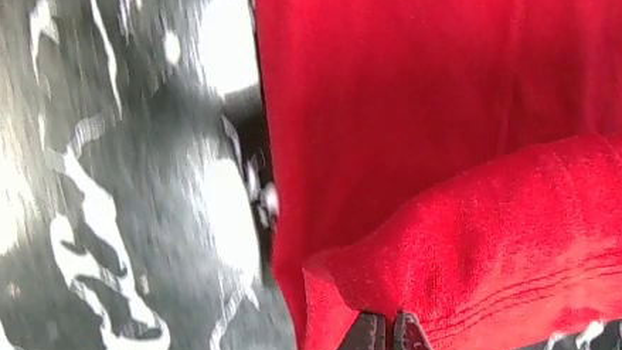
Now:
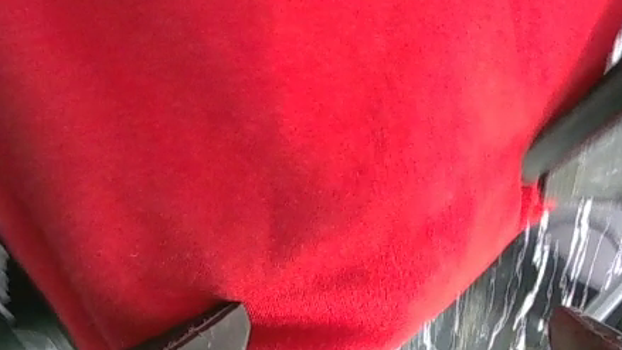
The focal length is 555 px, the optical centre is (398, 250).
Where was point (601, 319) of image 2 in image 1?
out of view
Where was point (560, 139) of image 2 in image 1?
out of view
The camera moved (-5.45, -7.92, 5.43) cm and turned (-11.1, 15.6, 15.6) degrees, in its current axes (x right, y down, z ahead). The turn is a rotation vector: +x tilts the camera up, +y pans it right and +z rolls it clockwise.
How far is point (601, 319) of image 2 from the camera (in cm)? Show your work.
Same point in image 1: out of view, so can't triangulate
Estimated depth ≈ 50.9 cm
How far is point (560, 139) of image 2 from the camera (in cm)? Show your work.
Same point in image 1: out of view, so can't triangulate
Estimated depth ≈ 23.1 cm
